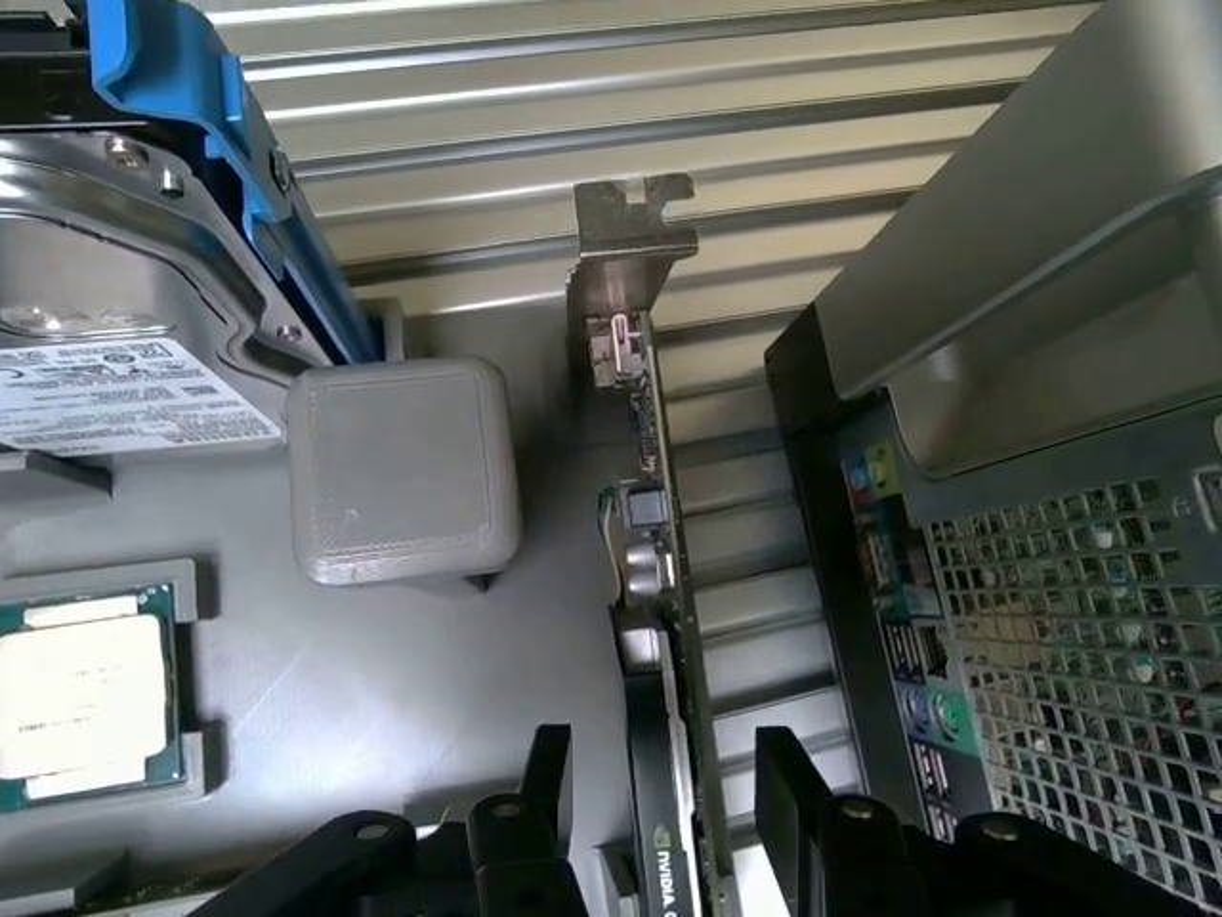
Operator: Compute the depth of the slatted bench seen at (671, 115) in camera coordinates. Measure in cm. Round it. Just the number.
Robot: 28
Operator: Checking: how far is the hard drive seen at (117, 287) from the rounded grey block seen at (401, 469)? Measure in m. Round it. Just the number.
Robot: 0.06
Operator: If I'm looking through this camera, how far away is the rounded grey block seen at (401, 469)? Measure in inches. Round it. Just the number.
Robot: 4
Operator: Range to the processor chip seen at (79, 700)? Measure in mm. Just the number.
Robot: 197
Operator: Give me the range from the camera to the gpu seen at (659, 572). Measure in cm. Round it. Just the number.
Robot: 16
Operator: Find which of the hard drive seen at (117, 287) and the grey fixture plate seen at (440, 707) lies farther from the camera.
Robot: grey fixture plate
